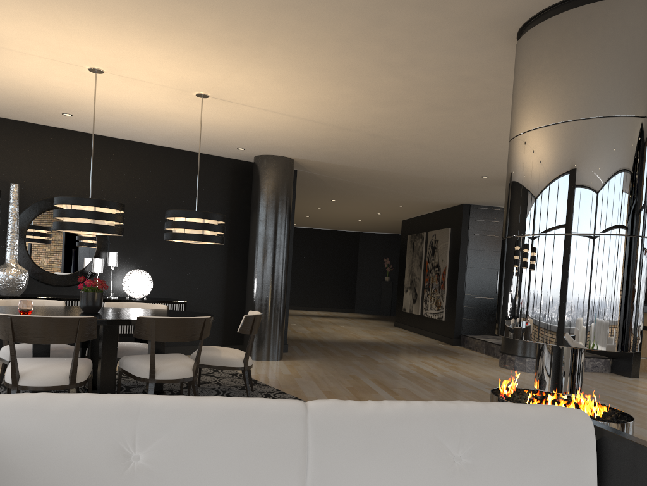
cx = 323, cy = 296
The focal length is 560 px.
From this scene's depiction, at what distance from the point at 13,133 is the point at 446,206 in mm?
7778

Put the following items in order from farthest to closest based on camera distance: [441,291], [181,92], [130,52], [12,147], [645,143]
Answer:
[441,291] → [12,147] → [181,92] → [130,52] → [645,143]

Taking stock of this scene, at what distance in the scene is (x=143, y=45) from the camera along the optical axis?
3965mm

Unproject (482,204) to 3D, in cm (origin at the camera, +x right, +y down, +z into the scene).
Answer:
(303, -176, 1062)

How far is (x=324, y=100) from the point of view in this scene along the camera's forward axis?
4.96 m

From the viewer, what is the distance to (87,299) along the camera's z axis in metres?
4.53

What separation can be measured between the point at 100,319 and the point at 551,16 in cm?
352

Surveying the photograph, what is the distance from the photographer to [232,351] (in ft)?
17.0

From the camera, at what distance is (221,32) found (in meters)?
3.66

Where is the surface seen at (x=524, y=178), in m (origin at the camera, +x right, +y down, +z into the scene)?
(1.15, -0.68, 3.19)

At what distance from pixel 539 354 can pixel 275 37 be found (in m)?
2.62

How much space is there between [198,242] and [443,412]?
366 cm

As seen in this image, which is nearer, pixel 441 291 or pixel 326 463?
pixel 326 463

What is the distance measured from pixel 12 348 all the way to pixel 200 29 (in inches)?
96.3

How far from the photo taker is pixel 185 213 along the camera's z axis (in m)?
4.78

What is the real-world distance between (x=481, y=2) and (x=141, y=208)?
5.21 metres

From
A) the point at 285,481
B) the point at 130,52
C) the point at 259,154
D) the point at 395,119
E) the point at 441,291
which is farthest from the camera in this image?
the point at 441,291

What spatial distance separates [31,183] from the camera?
254 inches

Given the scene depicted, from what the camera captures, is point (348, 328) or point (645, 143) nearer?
point (645, 143)

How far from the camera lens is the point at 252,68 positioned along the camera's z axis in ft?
14.0

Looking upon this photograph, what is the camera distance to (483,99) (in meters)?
4.66

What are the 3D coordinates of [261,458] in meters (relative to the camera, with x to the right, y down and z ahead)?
(-0.18, 0.47, 1.60)

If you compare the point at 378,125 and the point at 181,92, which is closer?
the point at 181,92
